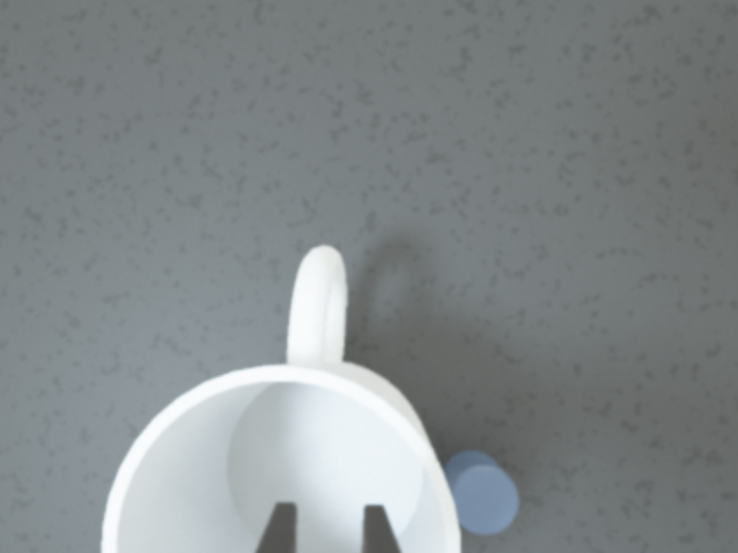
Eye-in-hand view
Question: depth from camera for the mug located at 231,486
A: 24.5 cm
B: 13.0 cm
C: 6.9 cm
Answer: A

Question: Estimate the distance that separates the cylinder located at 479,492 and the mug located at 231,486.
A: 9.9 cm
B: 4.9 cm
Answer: A

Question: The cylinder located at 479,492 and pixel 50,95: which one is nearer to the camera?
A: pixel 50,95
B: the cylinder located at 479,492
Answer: B

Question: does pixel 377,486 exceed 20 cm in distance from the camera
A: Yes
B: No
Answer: A

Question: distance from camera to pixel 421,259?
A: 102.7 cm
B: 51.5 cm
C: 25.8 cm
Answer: C

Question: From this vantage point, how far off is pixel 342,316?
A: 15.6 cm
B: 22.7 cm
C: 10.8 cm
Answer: B

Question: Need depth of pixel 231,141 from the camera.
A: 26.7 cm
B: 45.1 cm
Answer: A

